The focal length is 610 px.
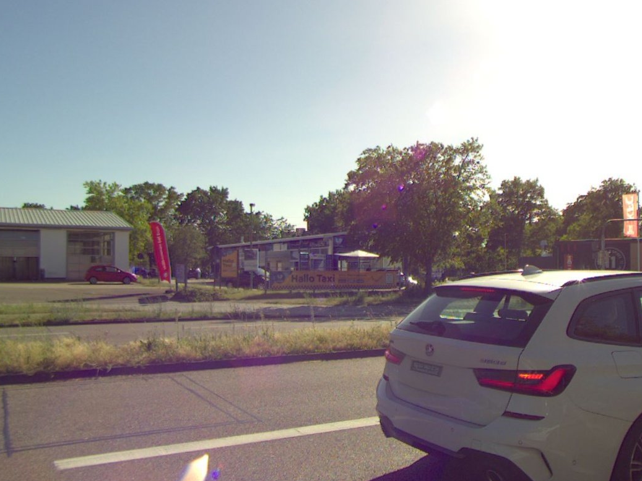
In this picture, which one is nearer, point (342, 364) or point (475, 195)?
point (342, 364)

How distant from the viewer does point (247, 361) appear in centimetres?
876

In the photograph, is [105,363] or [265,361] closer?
[105,363]

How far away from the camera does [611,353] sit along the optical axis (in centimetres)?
349

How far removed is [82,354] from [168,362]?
1.11 m

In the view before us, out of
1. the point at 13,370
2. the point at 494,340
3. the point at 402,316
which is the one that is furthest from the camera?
the point at 13,370

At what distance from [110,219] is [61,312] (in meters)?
38.0

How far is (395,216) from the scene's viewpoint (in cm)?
2988

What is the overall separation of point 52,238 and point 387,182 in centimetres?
3465

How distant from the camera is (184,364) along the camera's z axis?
8.59m

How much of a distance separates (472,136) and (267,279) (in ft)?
44.0

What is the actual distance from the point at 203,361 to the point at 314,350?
179 cm

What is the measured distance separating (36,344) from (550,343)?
23.7 feet

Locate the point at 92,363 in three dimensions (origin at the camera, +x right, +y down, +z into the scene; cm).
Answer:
(-297, 155, 803)

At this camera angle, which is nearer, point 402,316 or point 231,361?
point 402,316

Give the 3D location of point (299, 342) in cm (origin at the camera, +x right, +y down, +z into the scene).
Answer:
(-34, 157, 969)

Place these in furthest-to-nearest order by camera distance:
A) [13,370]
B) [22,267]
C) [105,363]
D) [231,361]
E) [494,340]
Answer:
[22,267] > [231,361] > [105,363] > [13,370] > [494,340]

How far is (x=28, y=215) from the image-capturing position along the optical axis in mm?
53906

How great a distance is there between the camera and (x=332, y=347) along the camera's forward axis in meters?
9.75

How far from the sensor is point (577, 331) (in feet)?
11.2

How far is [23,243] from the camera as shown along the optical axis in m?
52.2

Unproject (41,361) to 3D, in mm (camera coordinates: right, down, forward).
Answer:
(-3578, 1503, 7928)

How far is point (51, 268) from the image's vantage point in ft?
174
